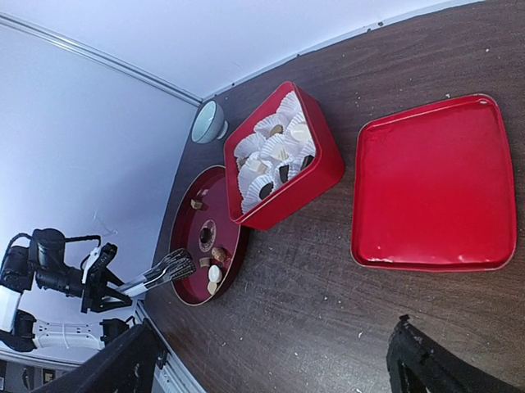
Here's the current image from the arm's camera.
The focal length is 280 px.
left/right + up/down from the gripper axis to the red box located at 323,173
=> right 6.9 cm, then down 2.8 cm
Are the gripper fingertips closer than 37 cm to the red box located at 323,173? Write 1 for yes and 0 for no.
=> 1
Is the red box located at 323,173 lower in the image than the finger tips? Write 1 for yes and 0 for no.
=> 0
